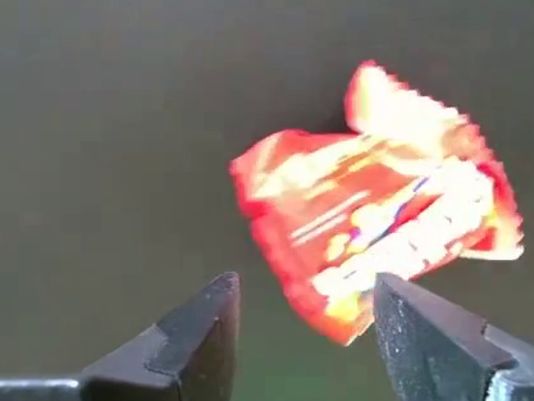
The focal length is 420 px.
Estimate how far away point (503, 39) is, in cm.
10.9
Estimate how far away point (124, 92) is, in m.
0.136
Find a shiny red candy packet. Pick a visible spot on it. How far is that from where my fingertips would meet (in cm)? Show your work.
Where the fingertips would meet: pixel (314, 288), depth ≈ 10.9 cm
Shiny red candy packet: pixel (383, 199), depth ≈ 11.3 cm
Forward = object depth - fingertip depth = 11.3 - 10.9 = 0.4 cm
Right of the fingertips ≈ 1.9 cm
Down from the fingertips ≈ -2.3 cm
Straight-line distance = √(forward² + right² + down²) = √(0.4² + 1.9² + (-2.3)²) = 3.0 cm
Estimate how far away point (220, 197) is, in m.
0.143
